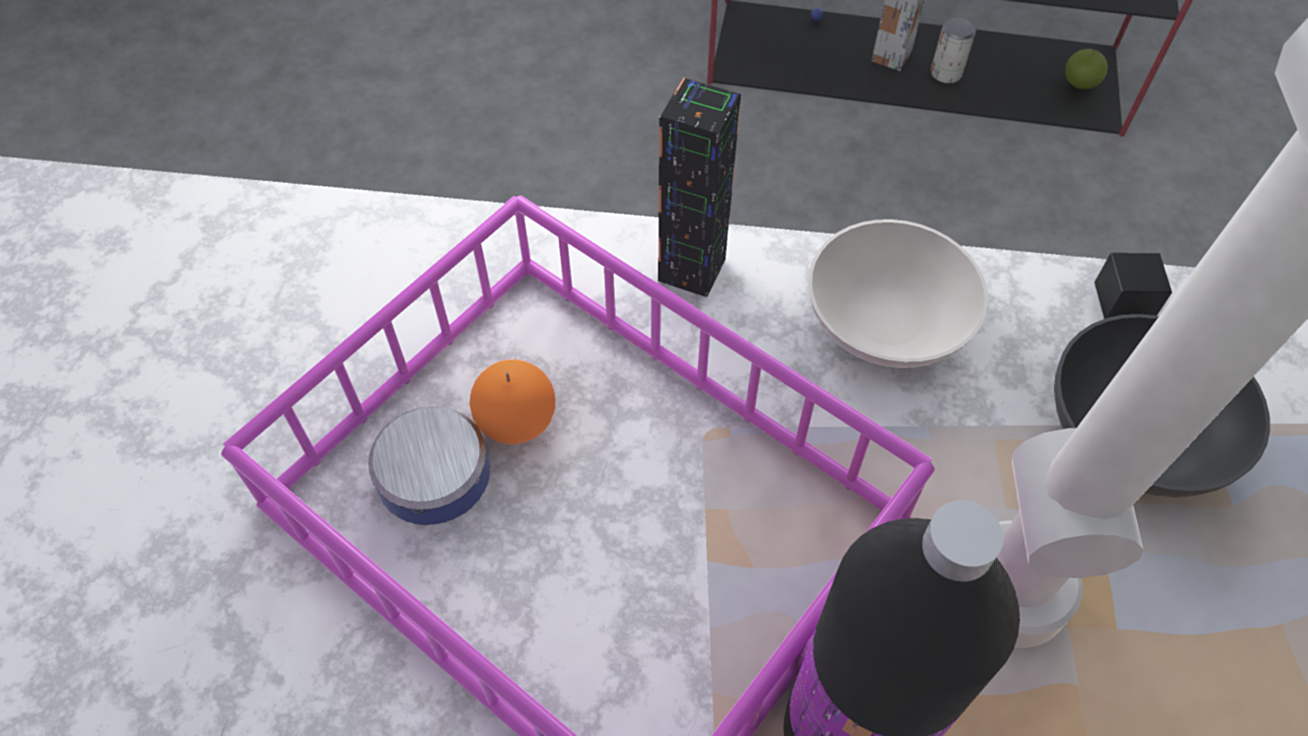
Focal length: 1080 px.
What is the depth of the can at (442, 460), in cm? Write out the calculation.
True size ~ 8.3 cm
Edge pixels: (373, 484), (485, 447)
Size in pixels = sqrt((485 - 373)**2 + (484 - 447)**2) = 118 px
Distance from the camera = focal length * true size / size in pixels = 1080 * 8.3 / 118 = 76.0 cm
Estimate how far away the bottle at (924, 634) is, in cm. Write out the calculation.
True size ~ 8.4 cm
Edge pixels: (827, 599), (1003, 664)
Size in pixels = sqrt((1003 - 827)**2 + (664 - 599)**2) = 188 px
Distance from the camera = focal length * true size / size in pixels = 1080 * 8.4 / 188 = 48.3 cm
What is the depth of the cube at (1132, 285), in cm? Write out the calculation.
True size ~ 4.9 cm
Edge pixels: (1131, 253), (1134, 313)
Size in pixels = sqrt((1134 - 1131)**2 + (313 - 253)**2) = 60 px
Distance from the camera = focal length * true size / size in pixels = 1080 * 4.9 / 60 = 88.2 cm
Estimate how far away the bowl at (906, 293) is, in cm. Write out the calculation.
True size ~ 14.0 cm
Edge pixels: (809, 293), (987, 293)
Size in pixels = 987 - 809 = 178 px
Distance from the camera = focal length * true size / size in pixels = 1080 * 14.0 / 178 = 84.9 cm
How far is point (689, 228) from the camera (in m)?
0.84
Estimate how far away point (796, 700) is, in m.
0.65
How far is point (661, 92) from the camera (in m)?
2.26
